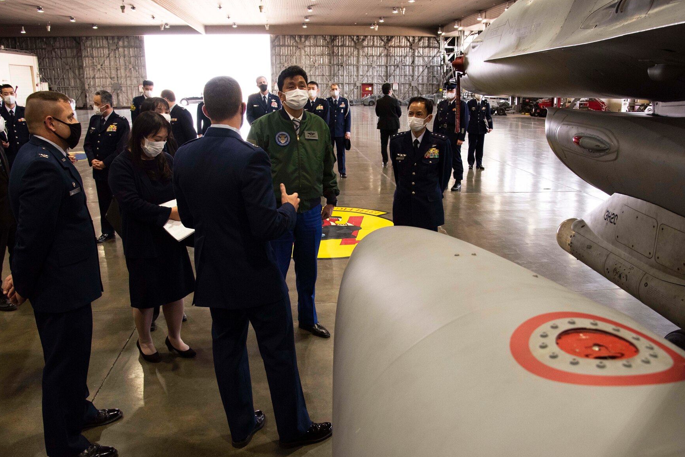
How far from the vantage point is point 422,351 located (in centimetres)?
141

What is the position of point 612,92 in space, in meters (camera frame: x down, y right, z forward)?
(-0.88, 1.76, 3.17)

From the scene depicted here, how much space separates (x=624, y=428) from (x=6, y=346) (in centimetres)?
456

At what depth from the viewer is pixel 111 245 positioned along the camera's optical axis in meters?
6.57

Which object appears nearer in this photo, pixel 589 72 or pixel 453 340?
pixel 453 340

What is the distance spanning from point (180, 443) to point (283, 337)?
3.12ft

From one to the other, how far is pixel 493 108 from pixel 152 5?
75.5 ft

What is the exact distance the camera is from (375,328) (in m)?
1.70

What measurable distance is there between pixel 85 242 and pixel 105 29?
46.3m

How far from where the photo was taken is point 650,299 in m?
2.92

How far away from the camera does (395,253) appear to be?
7.12 feet

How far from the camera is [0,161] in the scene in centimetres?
473

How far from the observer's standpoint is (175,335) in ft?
12.4

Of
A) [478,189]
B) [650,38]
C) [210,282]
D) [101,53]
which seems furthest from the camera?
[101,53]

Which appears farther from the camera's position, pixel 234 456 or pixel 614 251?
pixel 614 251

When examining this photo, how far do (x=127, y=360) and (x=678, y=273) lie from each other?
384 cm

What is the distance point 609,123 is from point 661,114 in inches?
22.5

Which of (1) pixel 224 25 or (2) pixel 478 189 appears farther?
(1) pixel 224 25

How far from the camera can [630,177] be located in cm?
273

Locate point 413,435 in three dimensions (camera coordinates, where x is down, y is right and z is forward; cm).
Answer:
(51, 17, 120)

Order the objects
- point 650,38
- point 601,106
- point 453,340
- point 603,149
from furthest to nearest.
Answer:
point 601,106 > point 603,149 > point 650,38 > point 453,340

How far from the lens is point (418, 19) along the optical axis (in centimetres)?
3959

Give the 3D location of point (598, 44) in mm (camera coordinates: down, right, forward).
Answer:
(-834, 1164, 2206)
